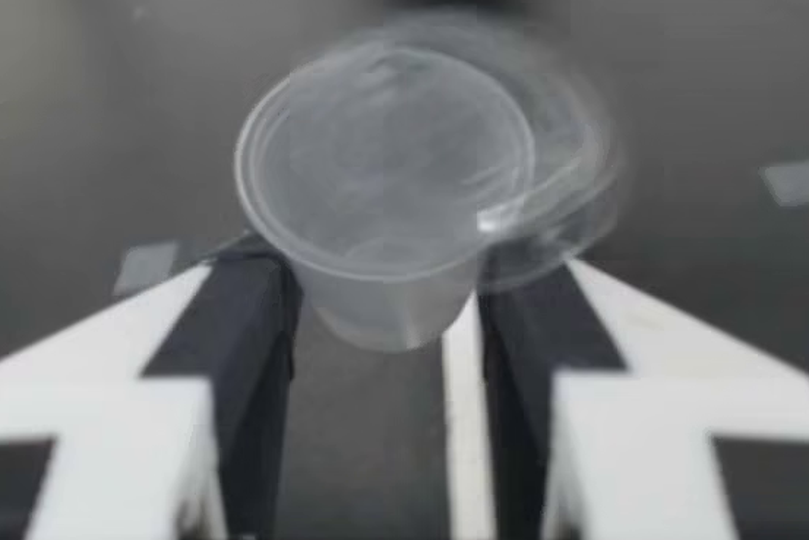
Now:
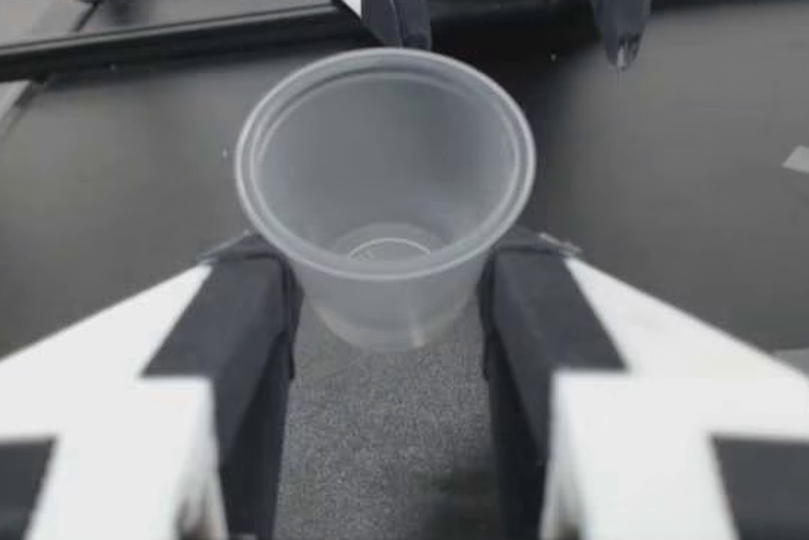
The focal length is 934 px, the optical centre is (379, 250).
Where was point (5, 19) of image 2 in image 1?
out of view
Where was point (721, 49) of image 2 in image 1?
out of view
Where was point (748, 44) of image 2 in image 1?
out of view
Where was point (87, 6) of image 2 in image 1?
out of view
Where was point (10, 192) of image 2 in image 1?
out of view
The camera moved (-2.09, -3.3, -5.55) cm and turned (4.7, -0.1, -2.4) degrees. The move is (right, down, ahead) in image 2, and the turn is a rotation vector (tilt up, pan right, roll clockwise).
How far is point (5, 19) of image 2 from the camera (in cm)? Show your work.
Same point in image 1: out of view, so can't triangulate
Depth by eye ≈ 77.0 cm
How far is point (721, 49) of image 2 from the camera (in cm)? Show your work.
Same point in image 1: out of view, so can't triangulate
Depth by eye ≈ 49.8 cm
